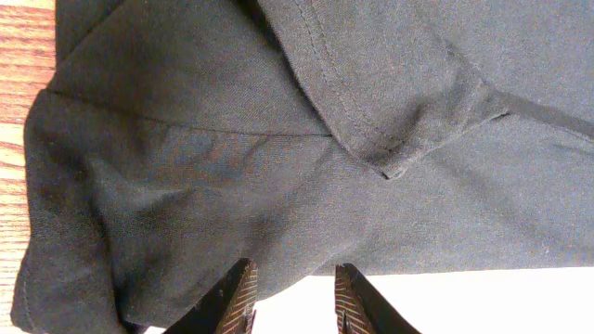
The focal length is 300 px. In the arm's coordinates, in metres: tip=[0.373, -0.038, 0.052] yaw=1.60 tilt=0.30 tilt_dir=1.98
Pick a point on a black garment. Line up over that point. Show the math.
Black garment: pixel (221, 137)
Where the gripper would land: (263, 196)
Error right in the image ≈ -0.017 m
Error up in the image ≈ 0.031 m
Image right, in the arm's axes = (cos(yaw), sin(yaw)) = (cos(1.60), sin(1.60)) = (-0.029, 1.000)
Image up, in the arm's axes = (-sin(yaw), cos(yaw)) = (-1.000, -0.029)
Move = error right × image right + error up × image up = -0.017 × (-0.029, 1.000) + 0.031 × (-1.000, -0.029) = (-0.031, -0.018) m
Target = tip + move = (0.373, -0.038) + (-0.031, -0.018) = (0.342, -0.056) m
Length of the move = √((-0.031)² + (-0.018)²) = 0.036 m
Lined up to begin with (within 0.02 m)? 0.036 ≥ 0.02, so no
